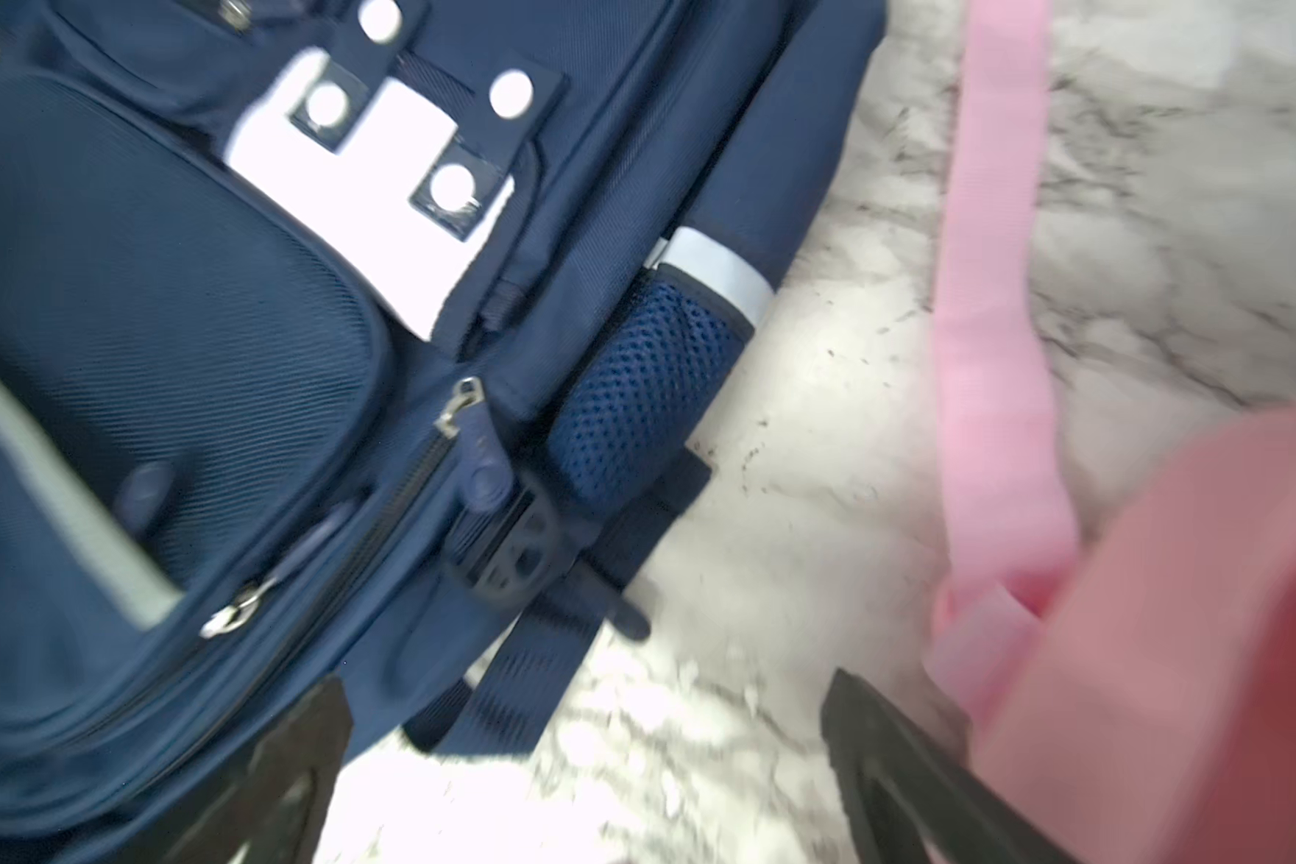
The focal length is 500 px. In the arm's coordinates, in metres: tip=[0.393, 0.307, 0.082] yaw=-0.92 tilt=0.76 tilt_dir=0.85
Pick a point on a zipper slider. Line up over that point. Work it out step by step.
Zipper slider: at (466, 418)
Spot straight below the gripper: (632, 666)
Error right in the image ≈ -0.038 m
Error up in the image ≈ 0.061 m
Image right, in the arm's axes = (cos(yaw), sin(yaw)) = (cos(-0.92), sin(-0.92)) = (0.606, -0.796)
Image up, in the arm's axes = (-sin(yaw), cos(yaw)) = (0.796, 0.606)
Move = error right × image right + error up × image up = -0.038 × (0.606, -0.796) + 0.061 × (0.796, 0.606) = (0.026, 0.067) m
New position = tip + move = (0.393, 0.307) + (0.026, 0.067) = (0.419, 0.374) m
Distance to move = √(0.026² + 0.067²) = 0.072 m
Lined up already (within 0.02 m)? 0.072 ≥ 0.02, so no
